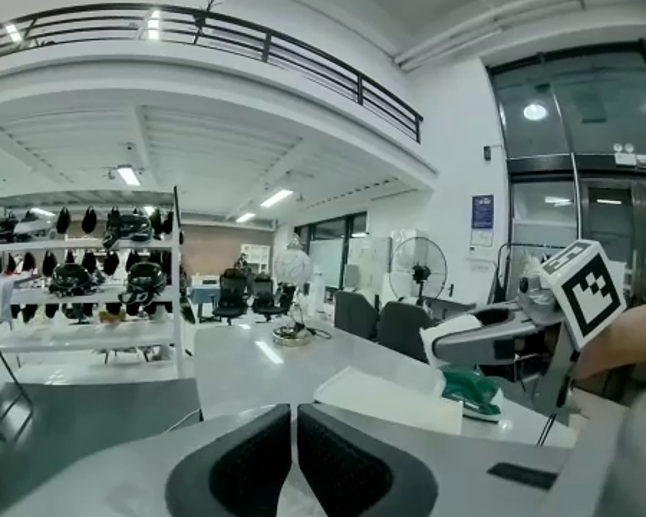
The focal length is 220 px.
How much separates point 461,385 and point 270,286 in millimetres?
3866

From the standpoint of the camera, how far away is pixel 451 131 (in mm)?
3004

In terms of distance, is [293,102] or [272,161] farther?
[272,161]

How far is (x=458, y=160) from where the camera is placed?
9.617ft

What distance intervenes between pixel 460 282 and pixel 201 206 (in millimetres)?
5191

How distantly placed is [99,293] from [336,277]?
14.152 ft

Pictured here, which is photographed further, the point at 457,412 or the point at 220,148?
the point at 220,148

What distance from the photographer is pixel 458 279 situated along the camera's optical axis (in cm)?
282.9

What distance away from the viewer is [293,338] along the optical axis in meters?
0.753

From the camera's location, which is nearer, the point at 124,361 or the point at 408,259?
the point at 124,361

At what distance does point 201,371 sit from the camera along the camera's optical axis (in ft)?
1.524

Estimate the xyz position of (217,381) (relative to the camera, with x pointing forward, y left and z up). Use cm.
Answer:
(43.3, 25.4, -29.6)

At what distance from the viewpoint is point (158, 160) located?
2658mm

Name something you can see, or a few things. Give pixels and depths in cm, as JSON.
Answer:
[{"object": "white lid", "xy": [386, 399], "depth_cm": 32.8}]

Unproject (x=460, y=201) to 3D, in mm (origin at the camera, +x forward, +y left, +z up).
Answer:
(2911, -1919, 838)

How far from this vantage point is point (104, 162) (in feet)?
7.315

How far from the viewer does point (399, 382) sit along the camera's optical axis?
0.526m

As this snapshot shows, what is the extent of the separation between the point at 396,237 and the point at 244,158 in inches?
100.79
